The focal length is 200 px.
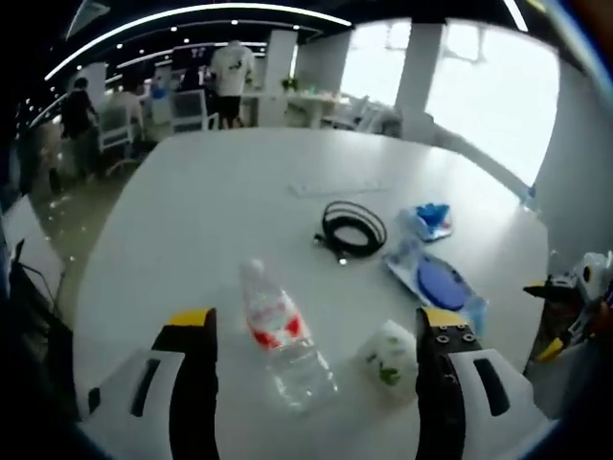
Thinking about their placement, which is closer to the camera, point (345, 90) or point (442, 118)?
point (442, 118)

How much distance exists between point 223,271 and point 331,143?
0.682 m

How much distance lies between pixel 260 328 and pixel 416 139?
1611 millimetres

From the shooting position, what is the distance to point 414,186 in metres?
0.583

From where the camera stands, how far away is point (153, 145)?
2460mm

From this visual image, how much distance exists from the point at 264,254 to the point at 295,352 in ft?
0.546

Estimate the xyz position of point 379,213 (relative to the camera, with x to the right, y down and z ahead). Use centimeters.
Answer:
(14.1, -2.6, 42.3)

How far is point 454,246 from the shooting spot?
0.375 meters

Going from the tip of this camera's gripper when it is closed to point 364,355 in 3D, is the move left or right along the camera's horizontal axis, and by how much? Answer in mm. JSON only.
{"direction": "right", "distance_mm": 52}

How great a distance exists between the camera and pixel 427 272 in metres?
0.289

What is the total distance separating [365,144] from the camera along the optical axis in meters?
0.866

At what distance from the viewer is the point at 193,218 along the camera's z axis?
1.041 feet

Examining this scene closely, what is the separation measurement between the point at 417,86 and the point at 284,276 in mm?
3131

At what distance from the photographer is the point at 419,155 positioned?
941 millimetres

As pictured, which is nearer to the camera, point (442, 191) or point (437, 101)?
point (442, 191)

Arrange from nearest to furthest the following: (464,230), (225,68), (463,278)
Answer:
(463,278) < (464,230) < (225,68)

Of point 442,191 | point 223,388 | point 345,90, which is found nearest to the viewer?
point 223,388

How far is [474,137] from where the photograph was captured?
5.337 ft

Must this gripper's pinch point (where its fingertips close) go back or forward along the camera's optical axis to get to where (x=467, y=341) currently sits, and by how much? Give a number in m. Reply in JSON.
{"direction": "back", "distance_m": 0.064}

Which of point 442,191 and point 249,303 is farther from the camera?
point 442,191

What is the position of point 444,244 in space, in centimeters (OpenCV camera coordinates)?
(28.4, 4.3, 37.6)

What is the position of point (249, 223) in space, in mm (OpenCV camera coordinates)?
(-110, -2, 332)

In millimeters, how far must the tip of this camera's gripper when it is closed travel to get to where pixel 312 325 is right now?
112

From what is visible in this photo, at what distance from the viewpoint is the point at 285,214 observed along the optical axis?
1.204 ft

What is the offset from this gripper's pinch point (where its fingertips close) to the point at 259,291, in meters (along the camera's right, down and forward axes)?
(-0.051, 0.015, 0.062)

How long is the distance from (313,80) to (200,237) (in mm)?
5703

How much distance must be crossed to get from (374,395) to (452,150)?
265.0cm
